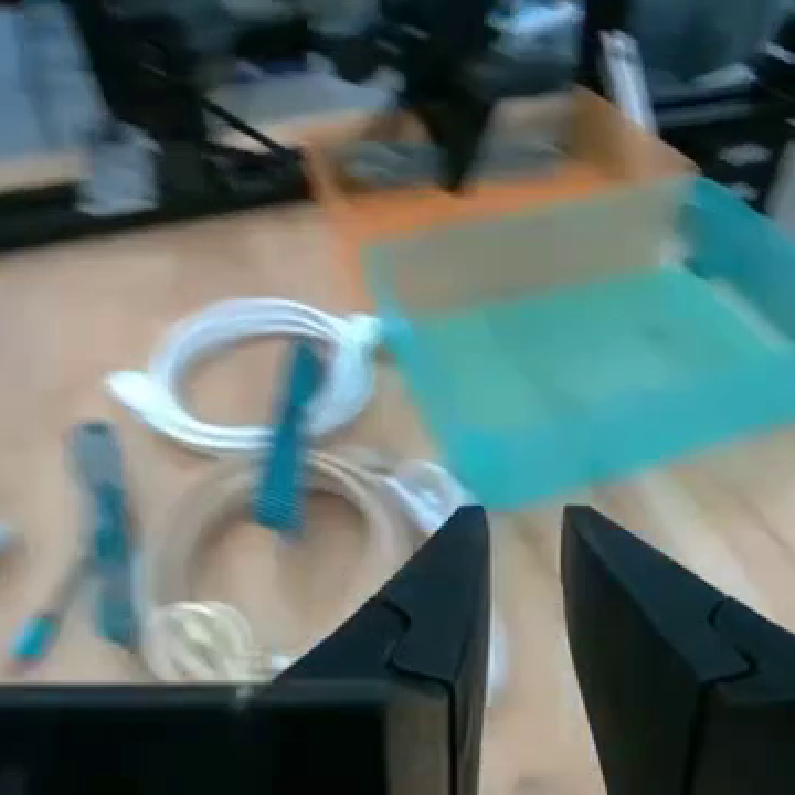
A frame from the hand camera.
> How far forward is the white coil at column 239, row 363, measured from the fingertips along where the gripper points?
The white coil at column 239, row 363: 0.341 m.
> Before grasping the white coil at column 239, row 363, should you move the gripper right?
No
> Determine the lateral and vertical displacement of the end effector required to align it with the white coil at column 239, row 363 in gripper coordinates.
It's 0.148 m to the left and 0.075 m down in the gripper's frame.
